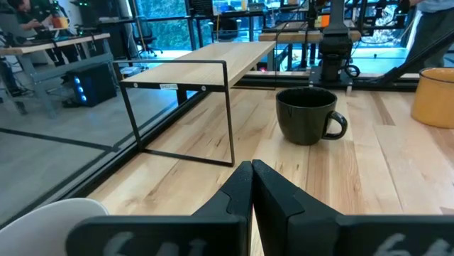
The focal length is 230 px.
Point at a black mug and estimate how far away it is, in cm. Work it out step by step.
Pixel: (300, 130)
Edges: (278, 121), (334, 109)
Apparent span = √((334 - 278)² + (121 - 109)²) = 57 px
Actual span ≈ 10.0 cm
Depth = focal length · actual span / apparent span = 230 · 10.0 / 57 = 40.4 cm
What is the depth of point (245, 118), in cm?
57.0
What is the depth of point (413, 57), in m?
0.613
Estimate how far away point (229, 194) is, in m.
0.070
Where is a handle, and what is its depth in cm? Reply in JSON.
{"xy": [335, 116], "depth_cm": 40.3}
